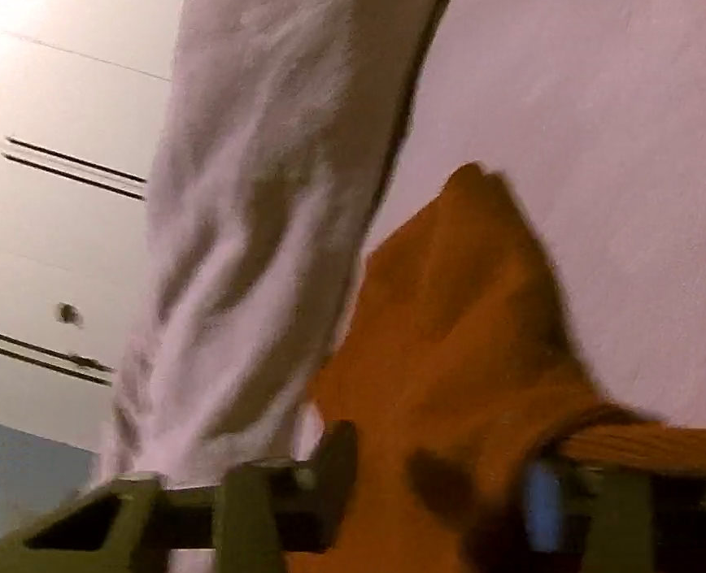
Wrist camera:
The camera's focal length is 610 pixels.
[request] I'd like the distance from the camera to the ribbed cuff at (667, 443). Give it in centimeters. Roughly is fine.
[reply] It's roughly 9 centimeters from the lens.
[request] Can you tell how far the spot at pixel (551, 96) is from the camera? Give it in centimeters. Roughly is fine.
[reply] Depth: 21 centimeters.
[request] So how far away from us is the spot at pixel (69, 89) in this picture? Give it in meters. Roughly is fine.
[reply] Somewhere near 1.90 meters.
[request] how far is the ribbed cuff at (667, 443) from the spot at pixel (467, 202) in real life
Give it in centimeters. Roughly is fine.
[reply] It's about 14 centimeters.
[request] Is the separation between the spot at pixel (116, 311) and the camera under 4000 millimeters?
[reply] Yes
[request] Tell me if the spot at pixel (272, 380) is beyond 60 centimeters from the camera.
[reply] No
